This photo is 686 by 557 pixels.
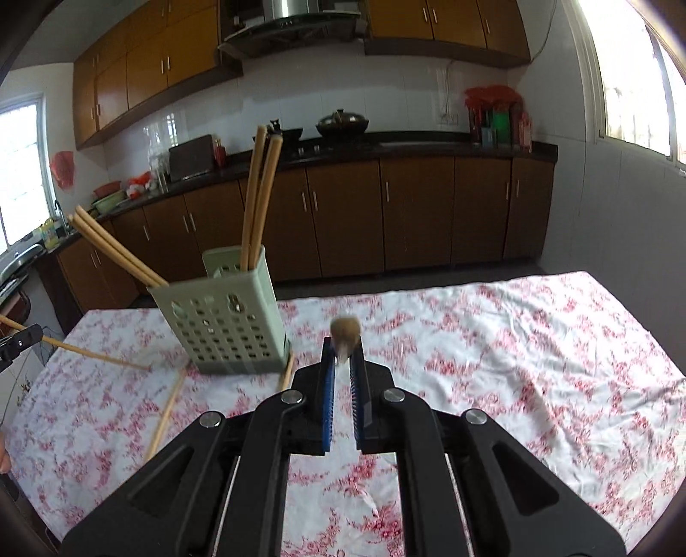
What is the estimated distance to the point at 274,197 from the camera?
1354 millimetres

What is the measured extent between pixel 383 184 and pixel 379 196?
74mm

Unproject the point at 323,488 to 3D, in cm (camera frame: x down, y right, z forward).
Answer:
(18.4, -1.7, 17.7)

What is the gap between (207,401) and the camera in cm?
26.5

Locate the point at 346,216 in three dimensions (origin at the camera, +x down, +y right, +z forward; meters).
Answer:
(-0.337, 0.022, 1.411)

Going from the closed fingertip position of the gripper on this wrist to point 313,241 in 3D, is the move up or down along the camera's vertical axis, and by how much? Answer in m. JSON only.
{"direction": "up", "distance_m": 0.246}

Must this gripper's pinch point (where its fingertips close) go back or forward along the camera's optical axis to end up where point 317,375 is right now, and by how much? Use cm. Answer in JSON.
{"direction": "back", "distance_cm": 4.1}

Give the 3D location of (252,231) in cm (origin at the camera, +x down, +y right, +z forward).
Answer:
(-3.8, -7.3, 20.4)

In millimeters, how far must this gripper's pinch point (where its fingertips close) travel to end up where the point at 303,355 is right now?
212

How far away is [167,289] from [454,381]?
32.5 cm

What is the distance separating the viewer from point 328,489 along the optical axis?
6.92 inches

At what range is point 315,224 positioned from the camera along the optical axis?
4.714 feet

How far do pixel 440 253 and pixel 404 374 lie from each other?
1369 mm

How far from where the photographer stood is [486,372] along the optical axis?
264mm

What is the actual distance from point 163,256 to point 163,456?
6.268 feet

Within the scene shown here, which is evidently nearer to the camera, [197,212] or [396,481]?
[396,481]

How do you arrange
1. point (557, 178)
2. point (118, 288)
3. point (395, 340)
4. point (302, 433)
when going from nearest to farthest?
point (302, 433) → point (395, 340) → point (557, 178) → point (118, 288)

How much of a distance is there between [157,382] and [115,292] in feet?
5.946

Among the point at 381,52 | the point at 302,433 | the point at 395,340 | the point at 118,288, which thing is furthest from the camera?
the point at 118,288

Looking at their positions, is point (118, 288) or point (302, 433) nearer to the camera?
point (302, 433)

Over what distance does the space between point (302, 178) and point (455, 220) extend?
2.929ft

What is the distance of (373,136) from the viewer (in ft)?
5.514

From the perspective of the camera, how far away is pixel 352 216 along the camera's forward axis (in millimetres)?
1411

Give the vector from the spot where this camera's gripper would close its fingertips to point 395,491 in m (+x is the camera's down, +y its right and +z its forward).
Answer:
(0.145, 0.043, 0.038)

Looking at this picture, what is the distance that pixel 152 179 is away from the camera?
1694 millimetres

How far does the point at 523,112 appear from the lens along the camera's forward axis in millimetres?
1210

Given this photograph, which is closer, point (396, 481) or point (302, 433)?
point (302, 433)
